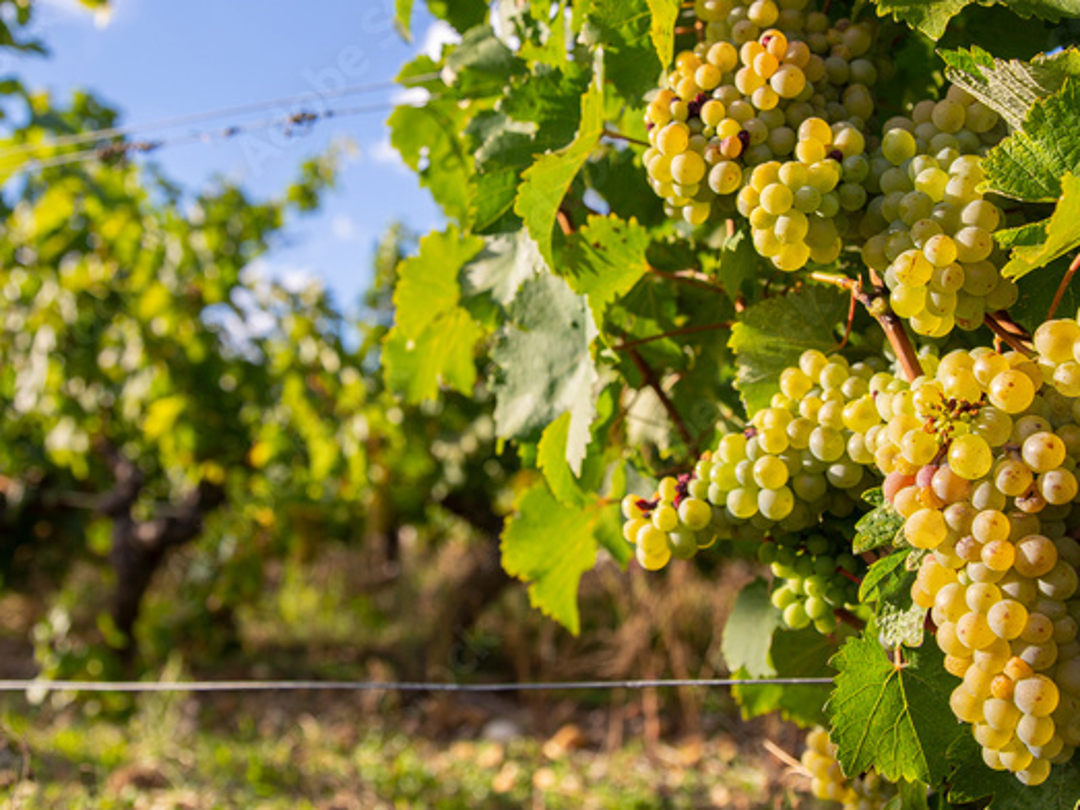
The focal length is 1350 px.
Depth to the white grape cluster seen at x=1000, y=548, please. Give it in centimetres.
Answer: Approximately 47.8 cm.
